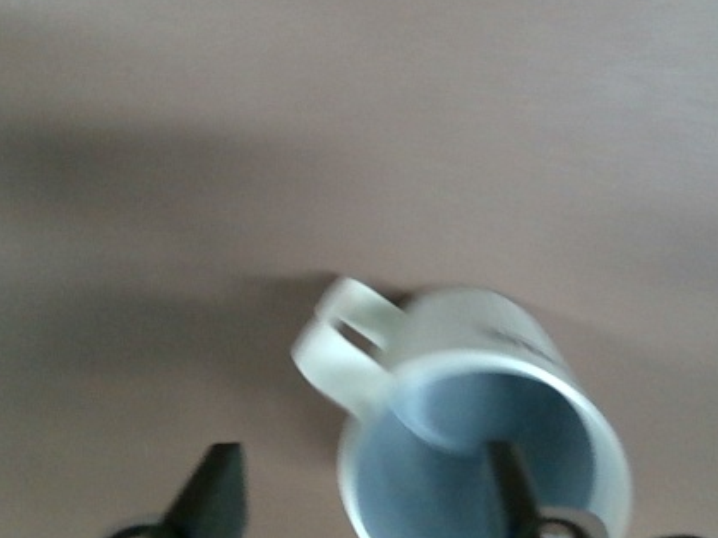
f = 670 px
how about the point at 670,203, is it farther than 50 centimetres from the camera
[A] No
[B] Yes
[A] No
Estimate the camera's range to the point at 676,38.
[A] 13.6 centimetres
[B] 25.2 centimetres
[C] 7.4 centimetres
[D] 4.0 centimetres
[B] 25.2 centimetres
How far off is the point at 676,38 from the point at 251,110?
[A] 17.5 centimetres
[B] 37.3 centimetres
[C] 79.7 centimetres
[A] 17.5 centimetres
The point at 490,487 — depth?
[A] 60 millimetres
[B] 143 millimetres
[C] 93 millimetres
[B] 143 millimetres
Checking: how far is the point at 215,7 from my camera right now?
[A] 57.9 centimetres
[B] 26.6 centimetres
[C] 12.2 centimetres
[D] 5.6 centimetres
[B] 26.6 centimetres
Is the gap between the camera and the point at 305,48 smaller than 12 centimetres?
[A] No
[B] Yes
[A] No
